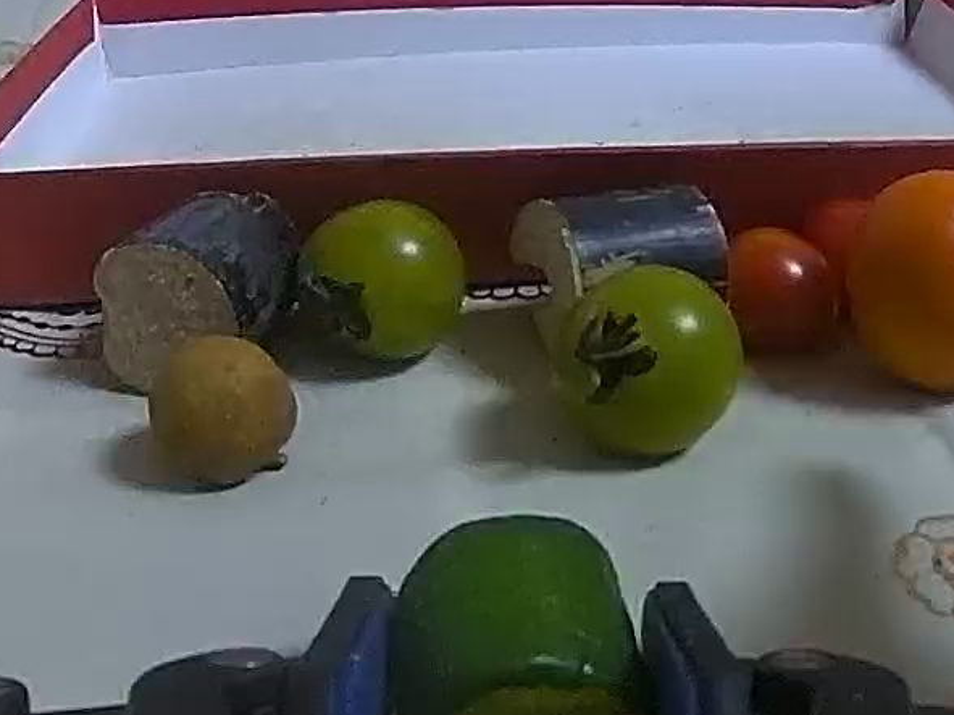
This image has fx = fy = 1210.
> Sliding the small red tomato at <780, 291> toward the green chunk? Push it left or right, as the camera sees it?
left
> After turning the image 90 degrees clockwise, is the green chunk above or below the tan longan?
below
> Would a line sliding down from the top of the photo reach the tan longan before the small red tomato at <780, 291>?
no
> When adding a border on one side to centre the tan longan, which side is left without a border, right or left?
right
> Sliding a ruler held flat across the picture from its top edge downward, which of the tan longan or the green chunk does the ruler reach first?
the tan longan
> If I flick the red tray at <42, 231> sideways toward whichever left-or-right border of the image is closest, does it go right or left?
left
